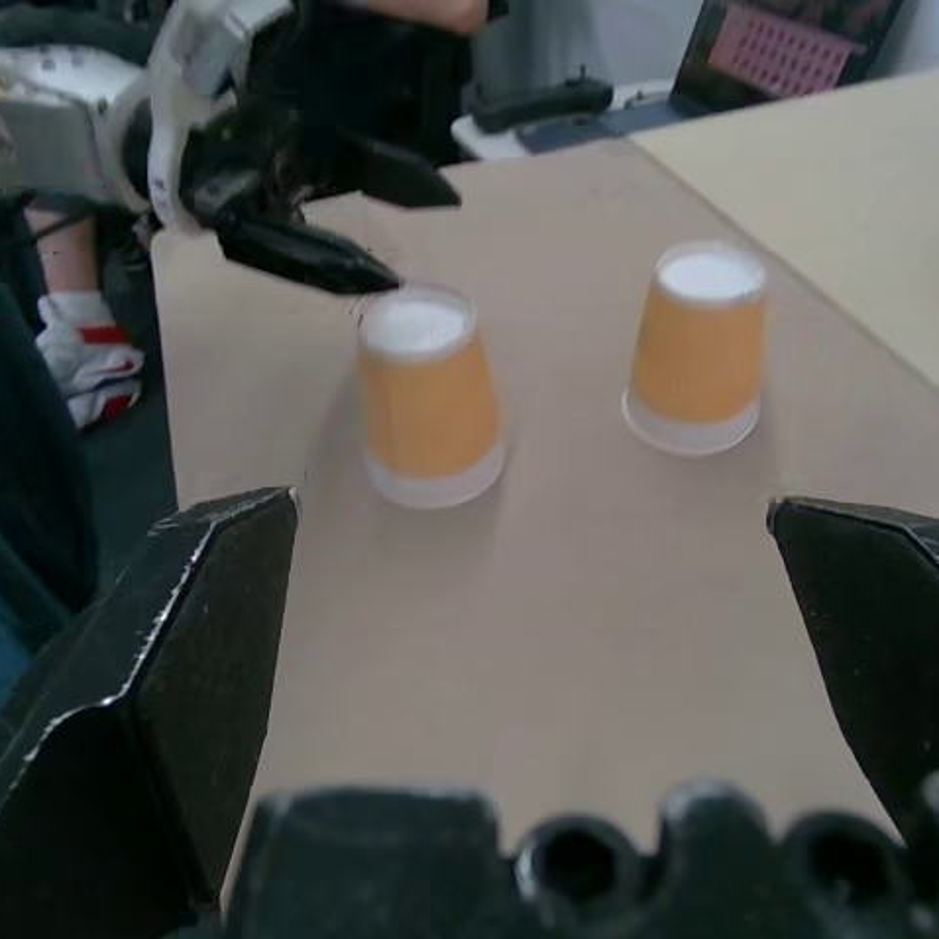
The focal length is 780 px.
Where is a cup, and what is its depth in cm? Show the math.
Position in the image: (692, 397)
Edges: (688, 455), (701, 243)
Size in the image = sqrt((701 - 688)**2 + (455 - 243)**2) = 212 px
Real size ~ 10.3 cm
Distance from the camera = focal length * real size / size in the image = 780 * 10.3 / 212 = 37.9 cm
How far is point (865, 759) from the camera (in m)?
0.082
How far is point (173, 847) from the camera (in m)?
0.064
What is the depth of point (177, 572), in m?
0.069
